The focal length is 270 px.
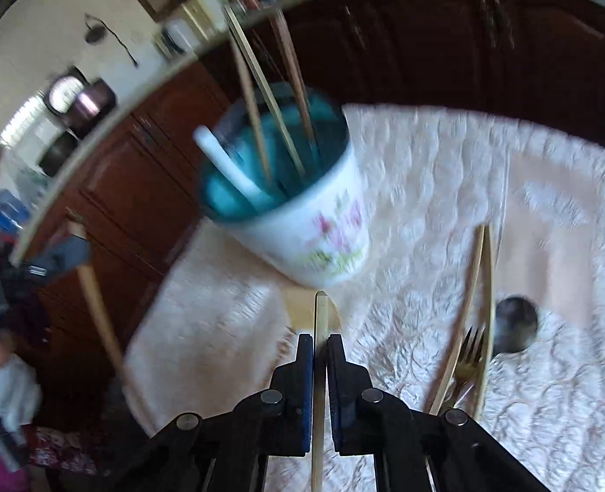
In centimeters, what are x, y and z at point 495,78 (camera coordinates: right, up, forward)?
(52.2, 49.0, 50.0)

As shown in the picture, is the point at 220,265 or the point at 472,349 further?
the point at 220,265

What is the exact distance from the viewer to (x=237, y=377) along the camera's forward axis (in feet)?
0.678

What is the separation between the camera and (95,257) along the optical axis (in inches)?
34.38

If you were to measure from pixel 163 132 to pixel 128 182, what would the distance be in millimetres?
254

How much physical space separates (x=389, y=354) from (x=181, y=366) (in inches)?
8.07

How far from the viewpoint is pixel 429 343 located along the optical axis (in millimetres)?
161

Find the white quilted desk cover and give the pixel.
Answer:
[551,401]

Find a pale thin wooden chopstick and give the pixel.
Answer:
(320,379)

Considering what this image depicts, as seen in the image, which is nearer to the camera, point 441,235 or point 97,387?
point 441,235

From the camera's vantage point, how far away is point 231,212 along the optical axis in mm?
183

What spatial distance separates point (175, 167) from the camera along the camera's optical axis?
106.9cm

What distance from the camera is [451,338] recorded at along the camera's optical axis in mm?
156

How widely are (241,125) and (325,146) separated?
0.228 ft

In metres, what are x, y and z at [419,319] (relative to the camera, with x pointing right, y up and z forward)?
(0.083, -0.051, 0.175)

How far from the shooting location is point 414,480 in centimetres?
3.8

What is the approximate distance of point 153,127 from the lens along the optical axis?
0.933 m

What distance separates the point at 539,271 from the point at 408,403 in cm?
14.0

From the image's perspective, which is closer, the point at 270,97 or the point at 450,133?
the point at 270,97
